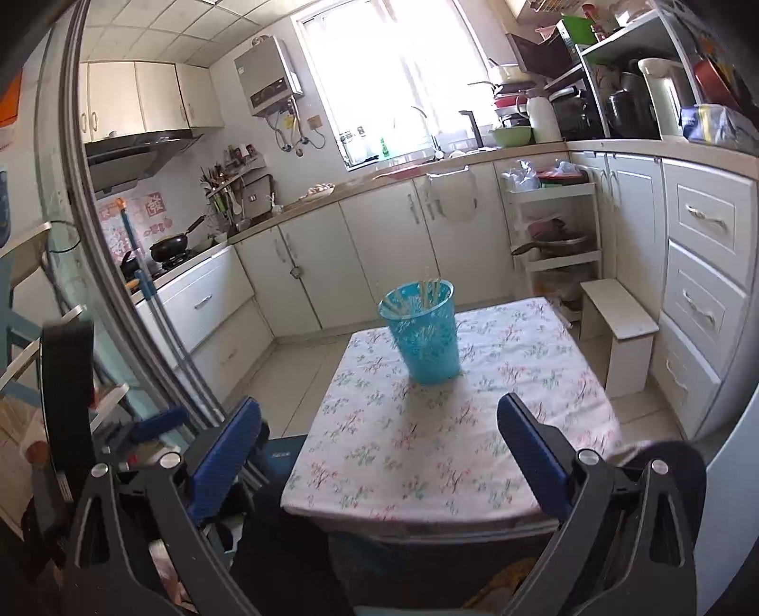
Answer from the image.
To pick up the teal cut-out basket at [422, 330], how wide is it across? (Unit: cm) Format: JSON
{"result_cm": 11}
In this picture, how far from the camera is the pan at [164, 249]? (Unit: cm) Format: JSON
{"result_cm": 133}
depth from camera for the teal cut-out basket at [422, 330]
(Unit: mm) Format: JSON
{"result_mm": 454}
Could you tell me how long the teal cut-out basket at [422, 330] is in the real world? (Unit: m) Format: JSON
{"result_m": 0.19}
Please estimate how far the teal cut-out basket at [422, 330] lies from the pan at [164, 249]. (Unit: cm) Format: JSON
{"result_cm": 164}
